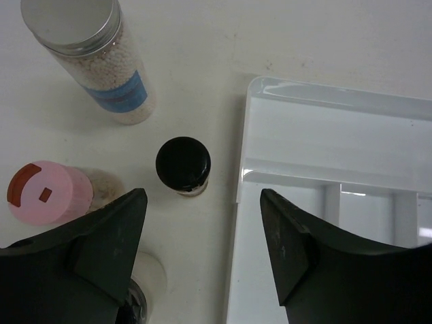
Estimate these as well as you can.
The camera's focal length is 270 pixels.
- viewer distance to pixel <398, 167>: 0.31 metres
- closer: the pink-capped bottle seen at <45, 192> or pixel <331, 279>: Pixel <331, 279>
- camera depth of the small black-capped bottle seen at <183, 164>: 0.19 metres
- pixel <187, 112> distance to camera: 0.31 metres
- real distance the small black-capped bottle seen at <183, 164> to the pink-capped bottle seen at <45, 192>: 0.10 metres
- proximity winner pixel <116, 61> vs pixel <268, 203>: Pixel <268, 203>
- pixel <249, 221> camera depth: 0.29 metres
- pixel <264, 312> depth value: 0.27 metres
